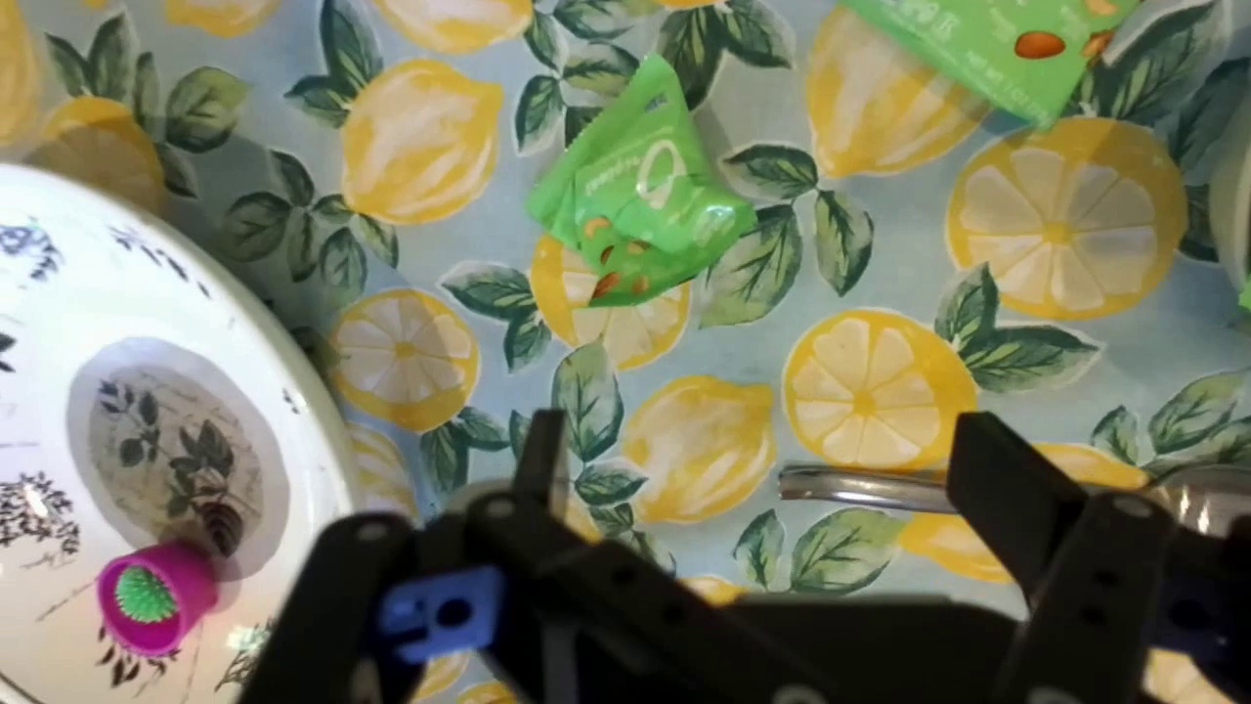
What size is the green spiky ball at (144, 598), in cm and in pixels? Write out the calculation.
True size ≈ 3.4 cm
Endpoints: (120, 575), (165, 619)
Apparent size = sqrt((165 - 120)^2 + (619 - 575)^2) = 63 px
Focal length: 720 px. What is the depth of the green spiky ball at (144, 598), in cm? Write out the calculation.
Depth = focal length * true size / apparent size = 720 * 3.4 / 63 = 38.9 cm
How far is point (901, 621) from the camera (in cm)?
9.2
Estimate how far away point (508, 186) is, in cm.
31.9
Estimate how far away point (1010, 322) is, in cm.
28.2
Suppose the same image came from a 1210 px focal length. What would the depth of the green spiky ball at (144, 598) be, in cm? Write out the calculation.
Depth = focal length * true size / apparent size = 1210 * 3.4 / 63 = 65.3 cm
